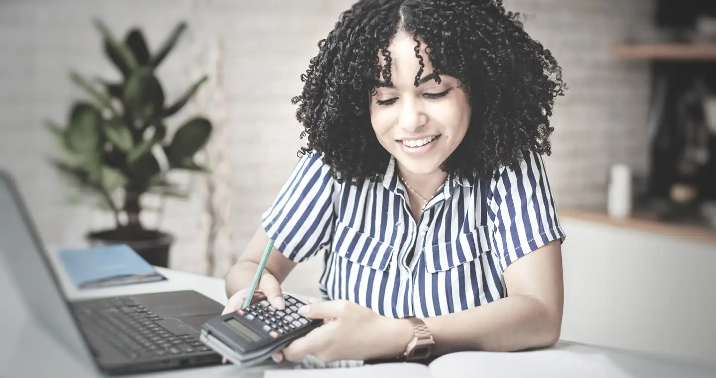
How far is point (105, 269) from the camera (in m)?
1.08
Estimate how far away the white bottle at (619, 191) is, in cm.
282.4
